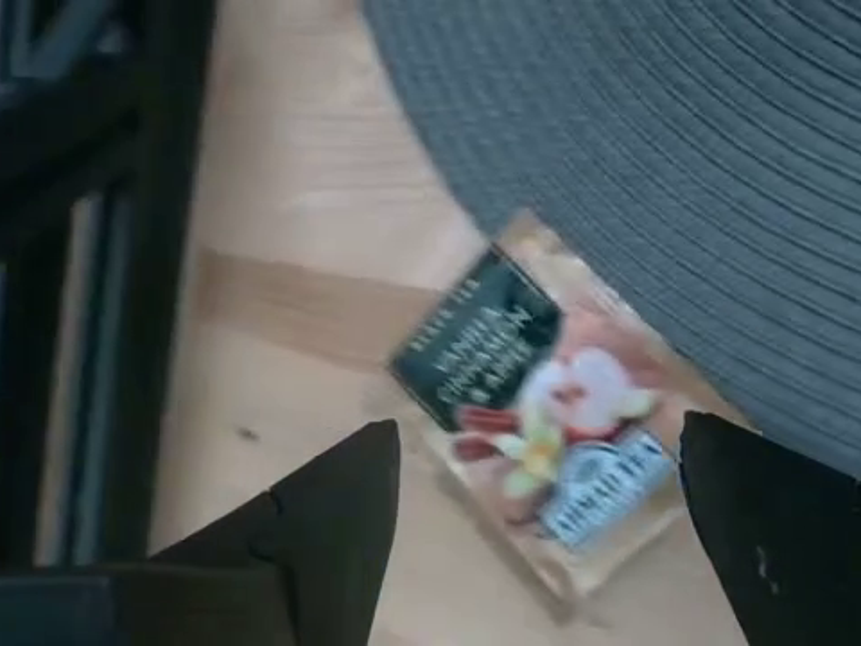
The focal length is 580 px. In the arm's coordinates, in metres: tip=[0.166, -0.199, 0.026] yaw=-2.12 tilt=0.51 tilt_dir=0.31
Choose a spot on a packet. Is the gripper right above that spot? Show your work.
Packet: at (556, 392)
Where the gripper would land: (582, 401)
Gap right in the image ≈ -0.007 m
Gap up in the image ≈ 0.003 m
Image right, in the arm's axes = (cos(yaw), sin(yaw)) = (cos(-2.12), sin(-2.12)) = (-0.522, -0.853)
Image up, in the arm's axes = (-sin(yaw), cos(yaw)) = (0.853, -0.522)
Move = gap right × image right + gap up × image up = -0.007 × (-0.522, -0.853) + 0.003 × (0.853, -0.522) = (0.006, 0.004) m
Goal = tip + move = (0.166, -0.199) + (0.006, 0.004) = (0.172, -0.195) m
Length of the move = √(0.006² + 0.004²) = 0.007 m
Lined up (within 0.02 m)? 0.007 < 0.02, so yes
